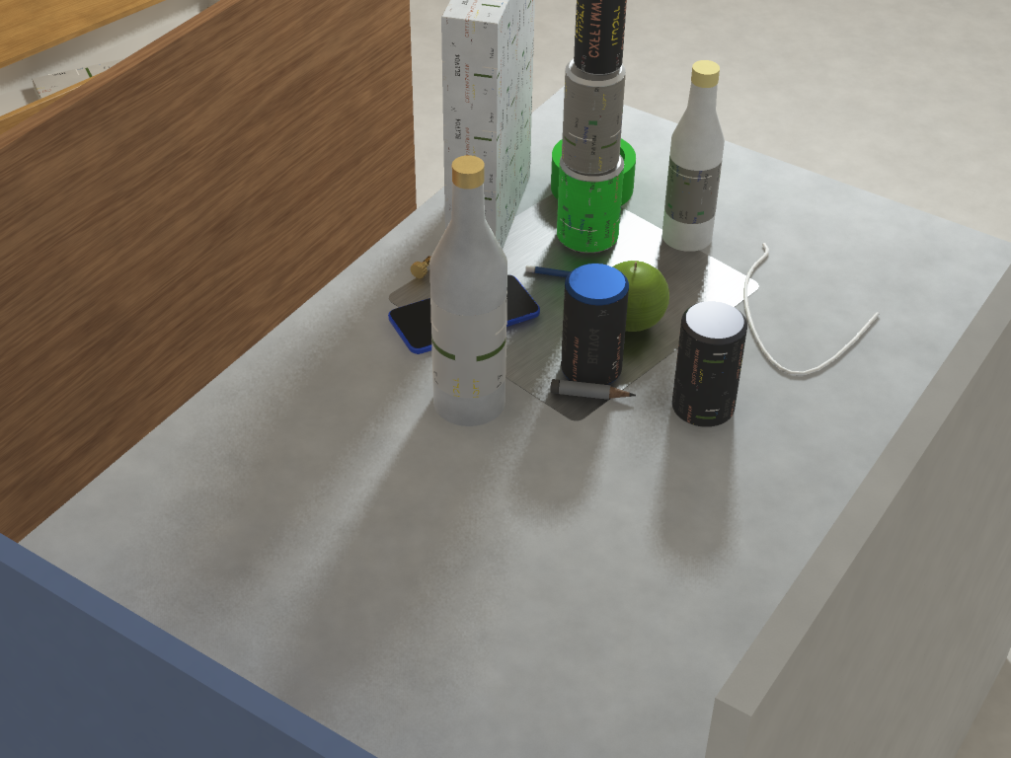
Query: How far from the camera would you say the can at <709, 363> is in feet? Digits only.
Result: 5.1
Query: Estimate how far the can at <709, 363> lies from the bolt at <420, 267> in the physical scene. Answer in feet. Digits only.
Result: 1.3
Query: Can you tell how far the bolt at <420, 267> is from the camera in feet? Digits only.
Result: 5.8
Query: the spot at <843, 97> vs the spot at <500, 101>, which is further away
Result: spot at <843, 97>
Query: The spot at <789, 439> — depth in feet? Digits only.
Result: 5.3
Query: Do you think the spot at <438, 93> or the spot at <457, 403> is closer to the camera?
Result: spot at <457, 403>
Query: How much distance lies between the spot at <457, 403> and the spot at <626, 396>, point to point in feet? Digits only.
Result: 0.6
